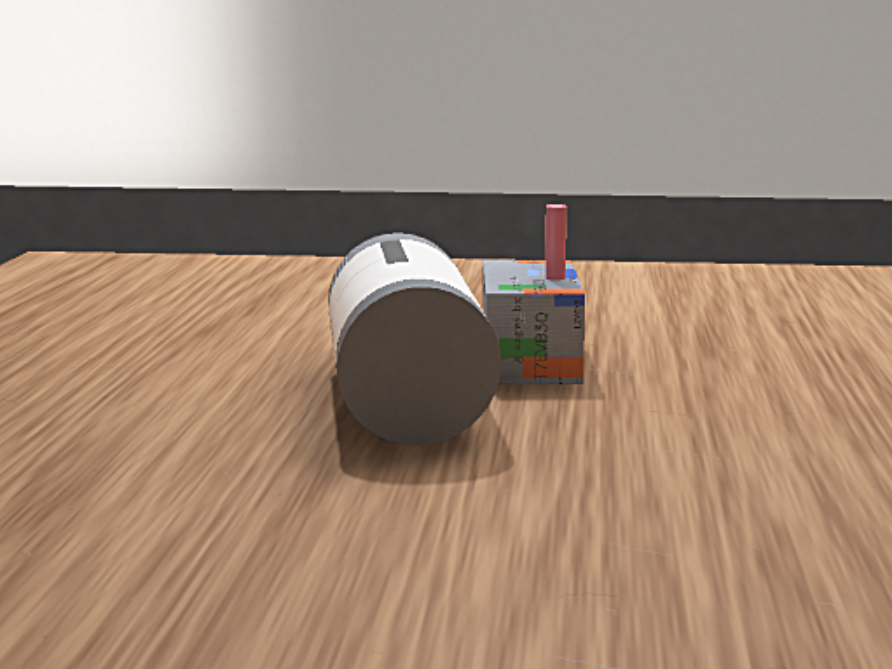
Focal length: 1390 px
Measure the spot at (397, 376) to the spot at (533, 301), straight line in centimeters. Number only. 10.0
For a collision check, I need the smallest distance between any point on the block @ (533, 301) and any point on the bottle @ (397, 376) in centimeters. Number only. 0.5
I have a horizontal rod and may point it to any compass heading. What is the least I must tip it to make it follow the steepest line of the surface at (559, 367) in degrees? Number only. 90
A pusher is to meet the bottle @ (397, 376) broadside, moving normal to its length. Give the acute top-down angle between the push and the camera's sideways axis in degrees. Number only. 6
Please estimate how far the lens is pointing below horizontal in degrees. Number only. 14
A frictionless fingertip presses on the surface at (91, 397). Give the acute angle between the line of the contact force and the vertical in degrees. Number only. 0
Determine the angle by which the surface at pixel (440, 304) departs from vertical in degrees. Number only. 0
